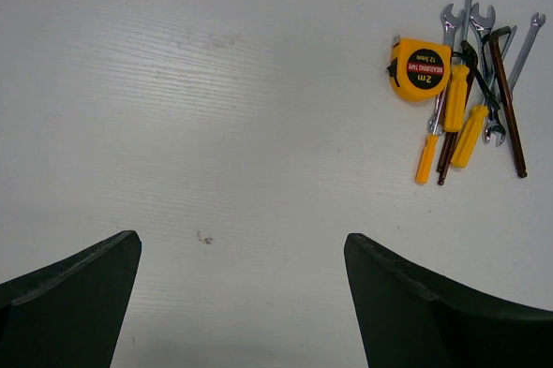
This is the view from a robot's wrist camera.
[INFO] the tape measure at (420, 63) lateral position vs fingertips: right by 0.164 m
